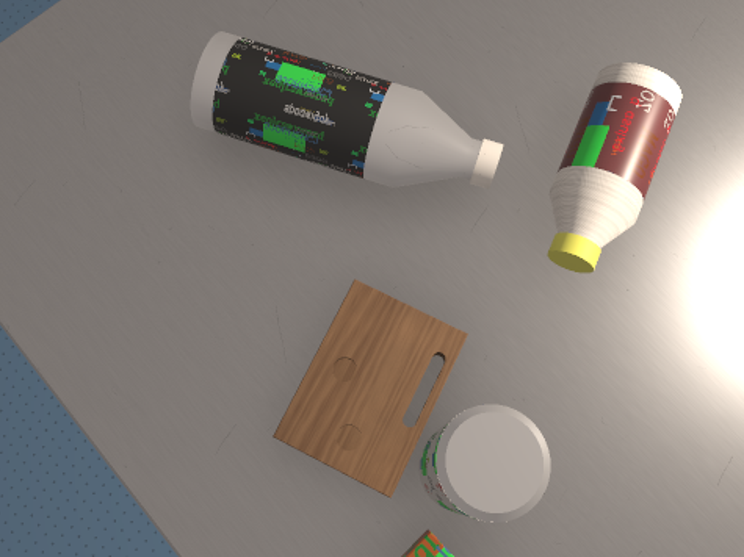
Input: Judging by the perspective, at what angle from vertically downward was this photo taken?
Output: Approximately 14 degrees.
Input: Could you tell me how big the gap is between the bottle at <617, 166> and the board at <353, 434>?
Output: Approximately 7.1 centimeters.
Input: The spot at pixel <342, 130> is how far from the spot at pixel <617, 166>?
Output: Approximately 17.0 centimeters.
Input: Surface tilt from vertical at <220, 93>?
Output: Approximately 55 degrees.
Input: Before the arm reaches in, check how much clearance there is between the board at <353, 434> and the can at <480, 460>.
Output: Approximately 0.4 centimeters.
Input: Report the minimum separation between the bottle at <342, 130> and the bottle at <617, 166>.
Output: Approximately 3.8 centimeters.
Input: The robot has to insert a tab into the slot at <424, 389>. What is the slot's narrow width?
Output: Approximately 0.9 centimeters.
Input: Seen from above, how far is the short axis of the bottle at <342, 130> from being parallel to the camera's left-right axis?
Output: Approximately 74 degrees.
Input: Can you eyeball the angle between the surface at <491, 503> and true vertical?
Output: Approximately 90 degrees.
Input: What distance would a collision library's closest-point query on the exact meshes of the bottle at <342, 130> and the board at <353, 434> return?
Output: Approximately 6.4 centimeters.
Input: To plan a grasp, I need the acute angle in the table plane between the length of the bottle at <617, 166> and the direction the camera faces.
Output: Approximately 22 degrees.
